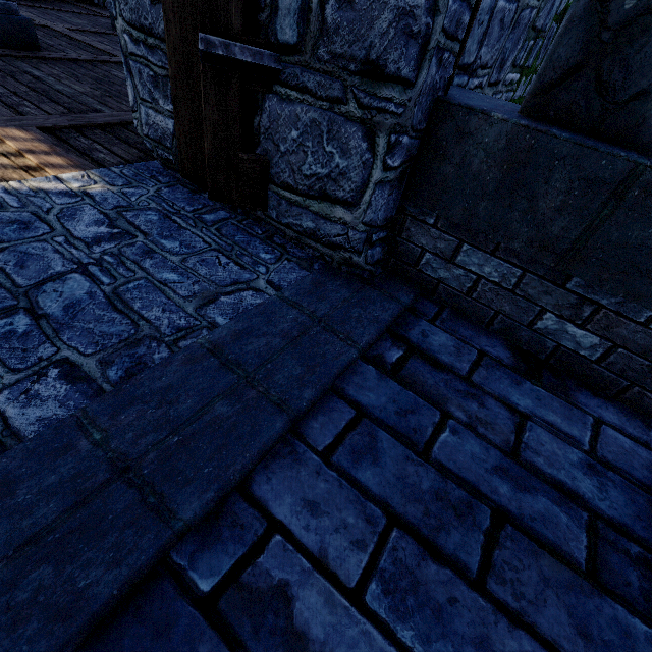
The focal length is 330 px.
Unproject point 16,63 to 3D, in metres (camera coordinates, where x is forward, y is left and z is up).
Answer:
(4.41, 4.18, 3.55)

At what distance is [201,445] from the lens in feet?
3.86

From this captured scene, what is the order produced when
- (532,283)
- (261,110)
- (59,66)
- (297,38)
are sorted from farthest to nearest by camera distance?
1. (59,66)
2. (261,110)
3. (532,283)
4. (297,38)

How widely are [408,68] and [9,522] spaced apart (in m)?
2.16

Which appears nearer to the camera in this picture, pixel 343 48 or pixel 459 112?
pixel 343 48

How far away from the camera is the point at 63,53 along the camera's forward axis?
5.20 m

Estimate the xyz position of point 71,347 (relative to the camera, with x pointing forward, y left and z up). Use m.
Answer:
(1.38, 1.07, -0.09)

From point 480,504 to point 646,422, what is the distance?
125 cm

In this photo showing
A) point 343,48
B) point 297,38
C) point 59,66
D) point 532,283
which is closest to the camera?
point 343,48

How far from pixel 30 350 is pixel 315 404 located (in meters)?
1.19

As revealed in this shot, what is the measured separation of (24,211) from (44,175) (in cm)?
65

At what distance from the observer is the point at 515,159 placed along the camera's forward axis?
62.3 inches

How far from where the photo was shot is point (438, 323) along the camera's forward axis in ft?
6.69

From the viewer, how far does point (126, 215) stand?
2.18 meters

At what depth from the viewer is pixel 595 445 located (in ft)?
5.24

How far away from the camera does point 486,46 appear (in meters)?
2.36

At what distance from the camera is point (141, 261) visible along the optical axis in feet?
6.13

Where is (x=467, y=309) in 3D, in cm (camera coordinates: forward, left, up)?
(211, -91, 11)

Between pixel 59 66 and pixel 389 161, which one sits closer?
pixel 389 161

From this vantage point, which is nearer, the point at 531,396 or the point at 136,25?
the point at 531,396

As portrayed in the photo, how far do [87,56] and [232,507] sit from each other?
24.7ft

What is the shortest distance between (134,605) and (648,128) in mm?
2635

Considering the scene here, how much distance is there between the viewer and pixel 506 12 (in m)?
2.33
